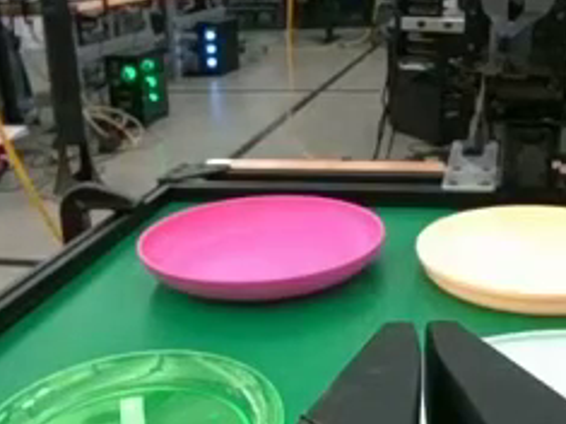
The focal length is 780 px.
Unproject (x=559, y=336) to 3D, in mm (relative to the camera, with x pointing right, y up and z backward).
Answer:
(167, -75, -455)

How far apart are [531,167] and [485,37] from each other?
21.0cm

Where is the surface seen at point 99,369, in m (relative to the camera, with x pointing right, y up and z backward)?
(-0.107, -0.094, -0.470)

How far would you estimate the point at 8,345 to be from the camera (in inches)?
21.14

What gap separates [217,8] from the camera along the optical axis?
18.303ft

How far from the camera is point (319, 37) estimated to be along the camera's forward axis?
5.625m

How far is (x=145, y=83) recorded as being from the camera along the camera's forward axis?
4970 millimetres

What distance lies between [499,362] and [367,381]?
0.017 metres

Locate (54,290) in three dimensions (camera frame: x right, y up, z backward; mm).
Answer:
(-175, -61, -618)

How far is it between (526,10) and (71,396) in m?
0.389

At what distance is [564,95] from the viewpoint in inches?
27.41

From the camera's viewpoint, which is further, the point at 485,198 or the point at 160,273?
the point at 485,198

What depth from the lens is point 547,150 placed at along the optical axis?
731 millimetres

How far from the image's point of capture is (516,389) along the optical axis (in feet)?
0.264

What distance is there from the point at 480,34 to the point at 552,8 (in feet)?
0.178

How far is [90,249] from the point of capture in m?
0.677

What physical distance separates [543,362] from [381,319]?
12.7cm

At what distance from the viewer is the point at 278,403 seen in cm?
42.0

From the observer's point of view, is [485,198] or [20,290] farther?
[485,198]

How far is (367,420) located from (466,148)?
74.5 cm
